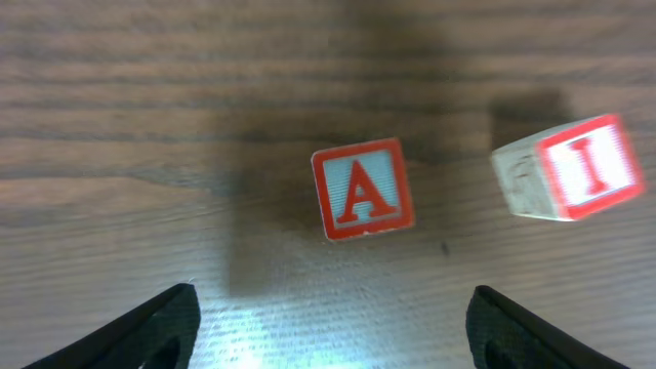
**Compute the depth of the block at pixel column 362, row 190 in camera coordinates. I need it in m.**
Around 0.109 metres.

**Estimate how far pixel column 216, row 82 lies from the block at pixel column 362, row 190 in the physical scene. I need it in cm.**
The distance is about 7.9 centimetres.

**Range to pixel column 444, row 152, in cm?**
That's 14.2 centimetres.

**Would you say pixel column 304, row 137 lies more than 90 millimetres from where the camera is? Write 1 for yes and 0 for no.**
1

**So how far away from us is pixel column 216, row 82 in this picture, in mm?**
Somewhere near 139 millimetres.

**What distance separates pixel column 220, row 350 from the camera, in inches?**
It's 5.4 inches away.

